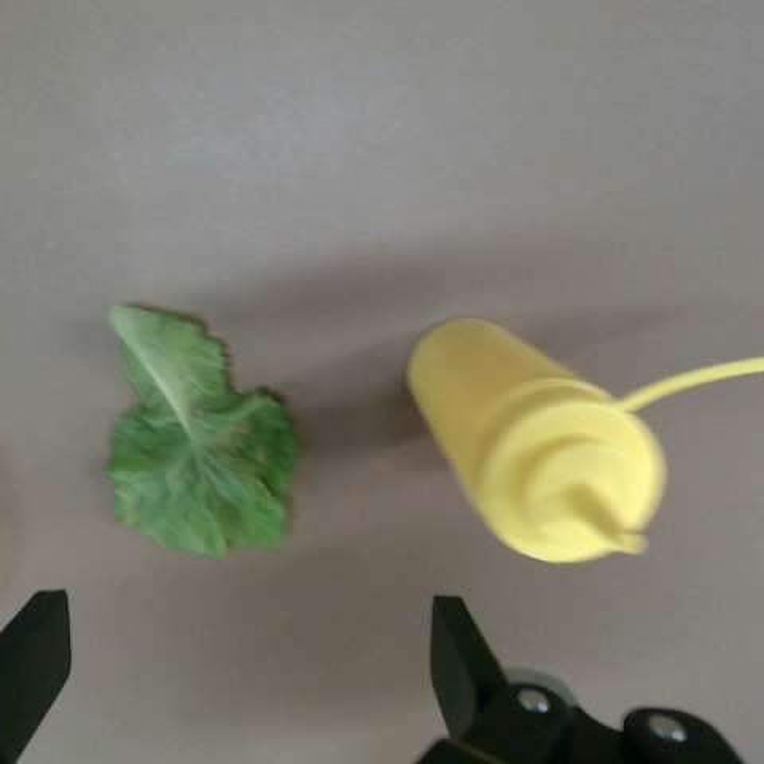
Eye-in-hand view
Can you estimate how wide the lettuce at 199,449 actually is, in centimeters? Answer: 11.2 cm
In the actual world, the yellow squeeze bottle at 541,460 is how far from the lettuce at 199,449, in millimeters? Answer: 214 mm
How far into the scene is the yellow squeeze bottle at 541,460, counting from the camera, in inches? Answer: 8.0 in
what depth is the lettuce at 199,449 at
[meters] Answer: 0.365 m
